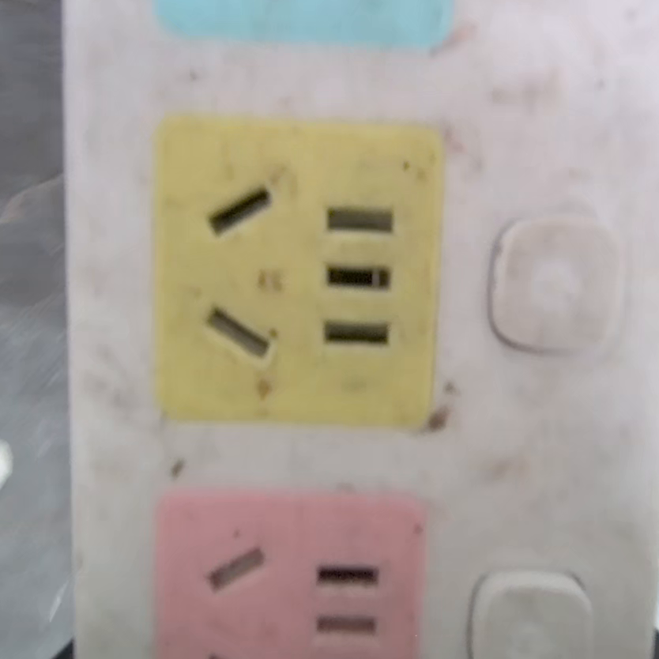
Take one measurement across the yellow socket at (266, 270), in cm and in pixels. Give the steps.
Physical size ≈ 3.5 cm
Endpoints: (154, 266), (439, 277)
Size in pixels = √((439 - 154)² + (277 - 266)²) = 285 px
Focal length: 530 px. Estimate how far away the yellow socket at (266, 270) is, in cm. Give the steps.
Depth = focal length × physical size / size in pixels = 530 × 3.5 / 285 = 6.5 cm
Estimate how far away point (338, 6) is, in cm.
6.2
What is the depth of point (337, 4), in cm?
6.2
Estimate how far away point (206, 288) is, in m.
0.066
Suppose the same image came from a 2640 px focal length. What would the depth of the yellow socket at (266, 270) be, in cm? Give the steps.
Depth = focal length × physical size / size in pixels = 2640 × 3.5 / 285 = 32.4 cm
